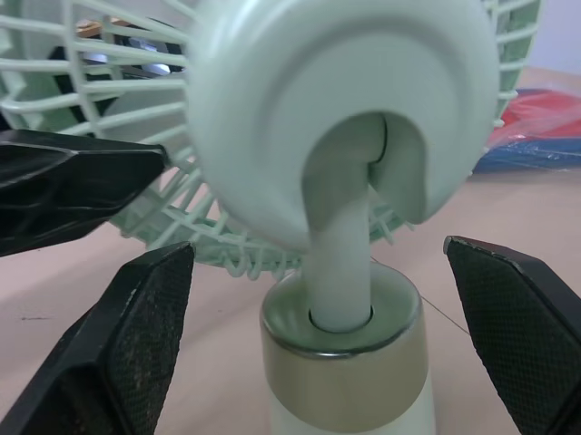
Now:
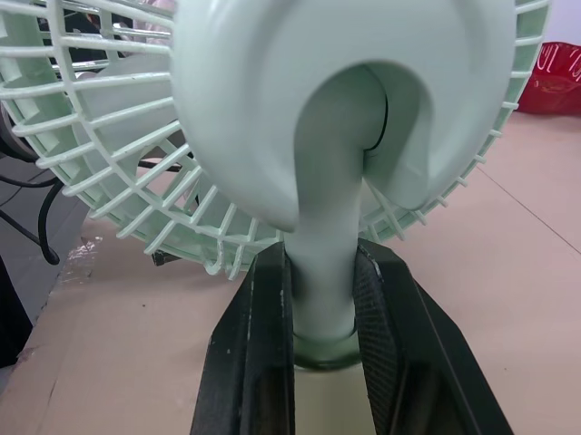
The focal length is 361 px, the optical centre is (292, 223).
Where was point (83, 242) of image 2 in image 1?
out of view
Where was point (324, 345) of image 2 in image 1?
moved
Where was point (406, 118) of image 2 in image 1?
moved
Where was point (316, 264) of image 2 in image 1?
moved
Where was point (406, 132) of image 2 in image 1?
moved
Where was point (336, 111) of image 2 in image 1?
moved
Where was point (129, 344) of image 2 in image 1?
out of view
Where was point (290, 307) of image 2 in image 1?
on the gripper
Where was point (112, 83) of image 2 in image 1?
moved
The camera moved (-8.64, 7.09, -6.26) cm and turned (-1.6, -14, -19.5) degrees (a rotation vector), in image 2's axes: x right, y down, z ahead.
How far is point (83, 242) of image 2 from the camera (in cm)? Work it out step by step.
Match in image 1: out of view, so can't triangulate
Depth by eye ≈ 29.2 cm
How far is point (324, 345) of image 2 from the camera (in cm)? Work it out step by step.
Match in image 1: it moved, so can't triangulate
Depth by eye ≈ 9.3 cm
